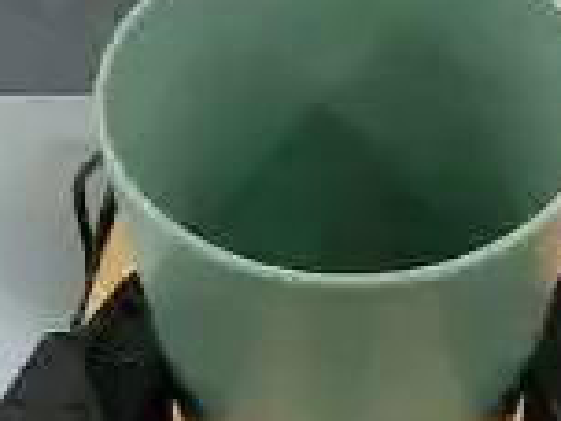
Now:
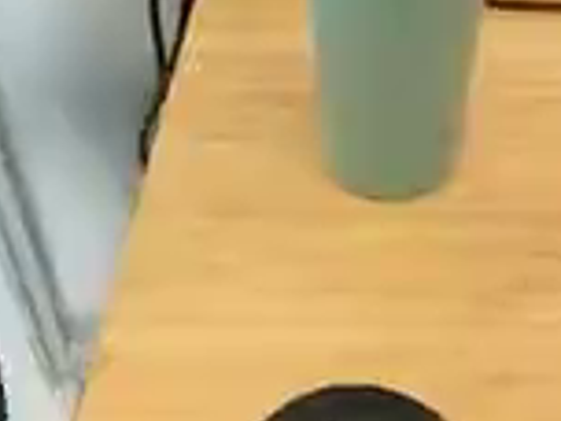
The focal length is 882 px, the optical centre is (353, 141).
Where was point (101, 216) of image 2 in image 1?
hidden
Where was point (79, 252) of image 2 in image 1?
out of view
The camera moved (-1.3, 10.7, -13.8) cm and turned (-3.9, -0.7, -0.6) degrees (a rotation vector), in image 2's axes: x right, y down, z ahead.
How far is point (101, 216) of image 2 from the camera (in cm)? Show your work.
Same point in image 1: hidden, so can't triangulate
Depth by eye ~ 100.4 cm
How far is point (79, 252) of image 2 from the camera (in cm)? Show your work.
Same point in image 1: out of view, so can't triangulate
Depth by eye ~ 104.1 cm
